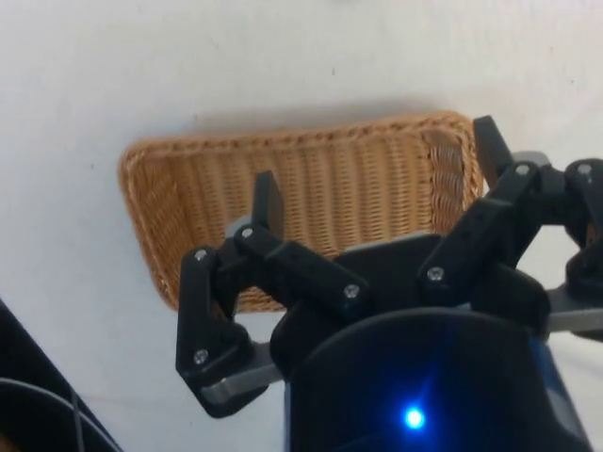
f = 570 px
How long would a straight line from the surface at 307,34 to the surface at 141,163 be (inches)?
approximately 6.7 inches
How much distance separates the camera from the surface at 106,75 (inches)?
approximately 19.1 inches
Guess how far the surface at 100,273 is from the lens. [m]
approximately 0.623 meters
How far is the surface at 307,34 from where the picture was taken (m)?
approximately 0.455 meters
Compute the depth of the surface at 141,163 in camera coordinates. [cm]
approximately 47.2 centimeters
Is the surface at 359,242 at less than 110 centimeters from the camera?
yes
